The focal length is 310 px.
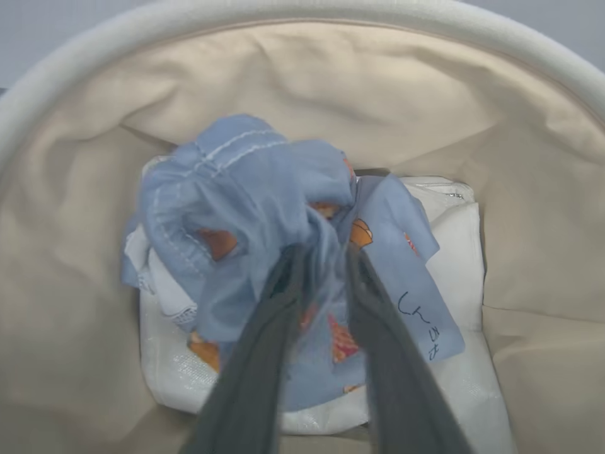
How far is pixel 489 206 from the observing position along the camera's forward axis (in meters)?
0.214

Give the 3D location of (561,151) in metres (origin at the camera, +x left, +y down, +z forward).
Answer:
(-0.145, -0.043, 0.155)

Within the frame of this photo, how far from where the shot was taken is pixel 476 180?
0.734 ft

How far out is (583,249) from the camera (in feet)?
0.499

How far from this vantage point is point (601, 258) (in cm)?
14.2

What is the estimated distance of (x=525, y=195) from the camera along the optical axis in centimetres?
18.6

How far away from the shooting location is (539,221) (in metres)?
0.178

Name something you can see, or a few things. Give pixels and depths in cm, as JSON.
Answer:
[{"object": "plain white folded sheet", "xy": [476, 251], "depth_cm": 21.6}, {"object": "basket", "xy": [564, 209], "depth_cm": 16.2}]

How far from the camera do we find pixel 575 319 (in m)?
0.152

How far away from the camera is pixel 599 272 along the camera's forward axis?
143mm

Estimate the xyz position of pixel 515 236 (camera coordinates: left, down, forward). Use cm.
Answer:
(-14.7, 0.6, 19.4)

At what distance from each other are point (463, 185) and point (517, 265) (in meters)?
0.076
